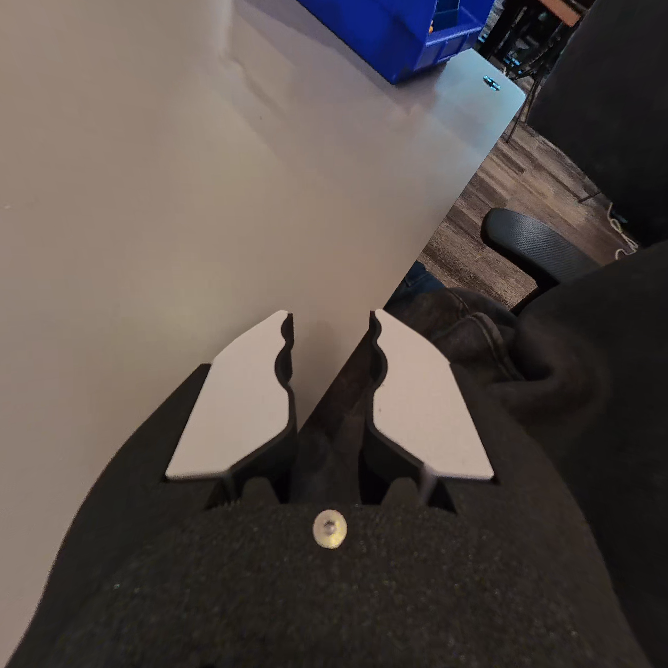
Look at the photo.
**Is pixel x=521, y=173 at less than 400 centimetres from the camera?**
yep

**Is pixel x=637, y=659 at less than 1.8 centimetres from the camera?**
nope

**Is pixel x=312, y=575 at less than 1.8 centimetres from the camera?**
nope

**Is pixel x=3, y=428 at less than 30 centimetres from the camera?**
yep

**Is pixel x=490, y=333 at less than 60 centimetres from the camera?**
yep

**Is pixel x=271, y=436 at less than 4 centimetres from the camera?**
nope

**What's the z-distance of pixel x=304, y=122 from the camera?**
26.8 centimetres

